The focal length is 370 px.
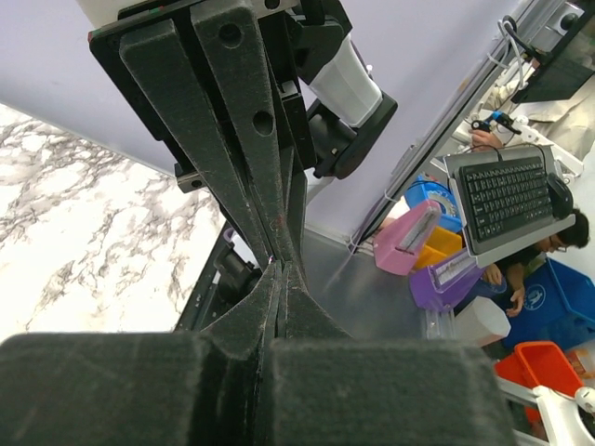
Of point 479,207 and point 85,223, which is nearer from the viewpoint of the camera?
point 479,207

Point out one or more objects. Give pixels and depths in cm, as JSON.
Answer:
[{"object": "keyboard", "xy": [506, 195], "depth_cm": 65.6}]

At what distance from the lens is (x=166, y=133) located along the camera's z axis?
163 mm

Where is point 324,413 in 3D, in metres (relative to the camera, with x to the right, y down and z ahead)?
(0.002, 0.015, 0.030)

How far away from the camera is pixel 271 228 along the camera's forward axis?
15.1 cm

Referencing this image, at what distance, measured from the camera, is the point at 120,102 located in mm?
804

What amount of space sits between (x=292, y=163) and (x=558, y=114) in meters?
1.40

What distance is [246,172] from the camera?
0.15 m

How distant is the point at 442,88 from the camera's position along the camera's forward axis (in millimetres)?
670

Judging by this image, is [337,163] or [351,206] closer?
[337,163]

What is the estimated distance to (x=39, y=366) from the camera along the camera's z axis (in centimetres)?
3.2

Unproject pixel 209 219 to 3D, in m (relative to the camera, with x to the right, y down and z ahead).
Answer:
(-0.203, -0.017, 0.818)

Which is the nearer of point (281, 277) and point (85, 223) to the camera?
point (281, 277)

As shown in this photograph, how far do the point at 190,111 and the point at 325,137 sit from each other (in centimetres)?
36.0

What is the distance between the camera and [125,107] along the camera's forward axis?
811 mm

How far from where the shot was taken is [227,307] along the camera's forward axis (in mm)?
692

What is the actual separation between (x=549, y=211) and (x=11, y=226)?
1035 millimetres

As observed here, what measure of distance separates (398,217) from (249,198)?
814mm
